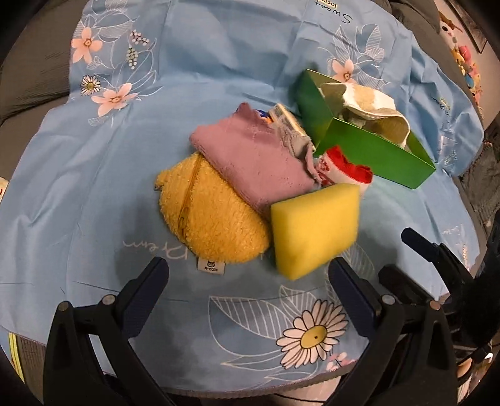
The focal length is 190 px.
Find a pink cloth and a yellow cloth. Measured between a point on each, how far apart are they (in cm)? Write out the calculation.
Pink cloth: pixel (247, 151), depth ~ 18.9 cm
Yellow cloth: pixel (219, 227), depth ~ 15.4 cm
Gap in the image plane ~ 7.5 cm
Depth gap = 18.9 - 15.4 = 3.5 cm
Straight-line distance = sqrt(gap in the image plane**2 + depth gap**2) = sqrt(7.5**2 + 3.5**2) = 8.3 cm
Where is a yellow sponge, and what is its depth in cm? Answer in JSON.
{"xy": [315, 226], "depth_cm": 13.8}
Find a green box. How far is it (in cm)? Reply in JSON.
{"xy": [391, 162], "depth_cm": 24.3}
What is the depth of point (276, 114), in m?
0.240
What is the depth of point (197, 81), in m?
0.320
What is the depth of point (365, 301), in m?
0.065
